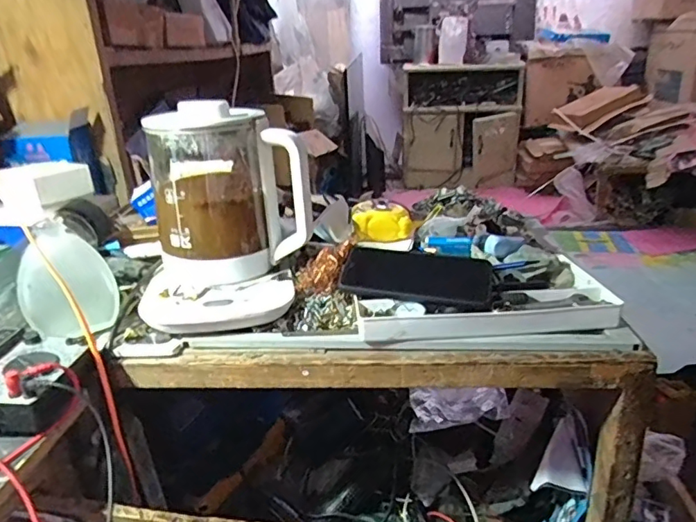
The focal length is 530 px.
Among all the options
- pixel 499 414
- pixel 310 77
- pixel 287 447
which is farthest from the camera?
pixel 310 77

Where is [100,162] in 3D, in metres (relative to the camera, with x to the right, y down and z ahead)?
(-0.492, -0.195, 1.055)

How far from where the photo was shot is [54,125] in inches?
37.91

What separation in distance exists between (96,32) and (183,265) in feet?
2.00

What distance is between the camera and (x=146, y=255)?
727mm

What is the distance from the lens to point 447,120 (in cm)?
266.0

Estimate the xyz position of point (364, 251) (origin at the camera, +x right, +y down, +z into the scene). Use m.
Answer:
(0.020, -0.012, 0.635)

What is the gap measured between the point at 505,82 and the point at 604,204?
2.626 ft

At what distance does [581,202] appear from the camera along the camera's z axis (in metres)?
2.28

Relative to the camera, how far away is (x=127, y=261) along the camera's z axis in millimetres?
696

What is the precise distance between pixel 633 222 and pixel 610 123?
22.18 inches

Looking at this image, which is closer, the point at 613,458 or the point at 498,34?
the point at 613,458

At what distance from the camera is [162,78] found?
5.919ft

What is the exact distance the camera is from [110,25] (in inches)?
43.77

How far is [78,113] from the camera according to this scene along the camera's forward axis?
3.304ft

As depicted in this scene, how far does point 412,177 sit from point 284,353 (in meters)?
2.38

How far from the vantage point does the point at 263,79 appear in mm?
1892

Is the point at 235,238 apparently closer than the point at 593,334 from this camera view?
No

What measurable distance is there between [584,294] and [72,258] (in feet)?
1.80

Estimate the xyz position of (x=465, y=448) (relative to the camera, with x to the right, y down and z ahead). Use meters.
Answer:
(0.176, 0.282, 0.792)

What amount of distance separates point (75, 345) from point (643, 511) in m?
1.07

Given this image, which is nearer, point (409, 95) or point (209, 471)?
point (209, 471)

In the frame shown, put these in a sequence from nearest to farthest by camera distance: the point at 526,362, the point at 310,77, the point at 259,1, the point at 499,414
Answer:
the point at 526,362
the point at 499,414
the point at 259,1
the point at 310,77
